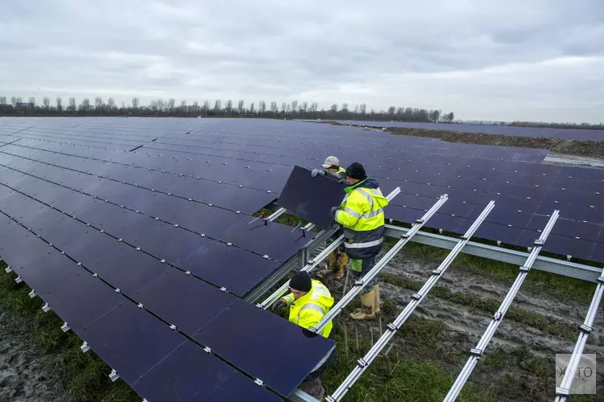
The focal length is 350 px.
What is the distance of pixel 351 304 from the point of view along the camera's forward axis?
22.5ft

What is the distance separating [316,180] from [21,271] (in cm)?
595

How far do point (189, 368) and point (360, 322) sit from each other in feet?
11.8

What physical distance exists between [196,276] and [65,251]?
11.7 feet

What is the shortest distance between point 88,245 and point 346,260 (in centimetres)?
525

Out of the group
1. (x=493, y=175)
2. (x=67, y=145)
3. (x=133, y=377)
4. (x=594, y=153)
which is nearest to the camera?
(x=133, y=377)

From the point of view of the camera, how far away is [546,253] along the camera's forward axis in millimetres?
7055

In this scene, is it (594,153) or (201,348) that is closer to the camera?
(201,348)

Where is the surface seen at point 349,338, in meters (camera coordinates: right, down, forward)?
(0.79, 2.32, 5.92)

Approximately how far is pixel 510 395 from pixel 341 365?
93.2 inches

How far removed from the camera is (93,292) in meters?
5.54

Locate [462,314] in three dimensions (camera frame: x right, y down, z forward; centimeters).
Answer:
(307, 218, 675)

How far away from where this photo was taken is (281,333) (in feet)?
12.6

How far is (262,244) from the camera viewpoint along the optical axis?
562 centimetres

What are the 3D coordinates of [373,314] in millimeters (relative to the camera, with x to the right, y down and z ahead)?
(1270, 2030, 6289)

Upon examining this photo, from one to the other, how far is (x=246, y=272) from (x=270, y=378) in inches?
75.1

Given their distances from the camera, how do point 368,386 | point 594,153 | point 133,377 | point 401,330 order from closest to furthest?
1. point 133,377
2. point 368,386
3. point 401,330
4. point 594,153

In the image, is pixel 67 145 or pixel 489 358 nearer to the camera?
pixel 489 358

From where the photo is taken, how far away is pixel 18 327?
22.1 ft

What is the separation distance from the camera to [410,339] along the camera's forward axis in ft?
19.9

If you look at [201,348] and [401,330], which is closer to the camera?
[201,348]

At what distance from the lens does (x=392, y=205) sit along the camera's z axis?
876 centimetres

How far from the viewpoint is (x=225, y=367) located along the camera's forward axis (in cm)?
362
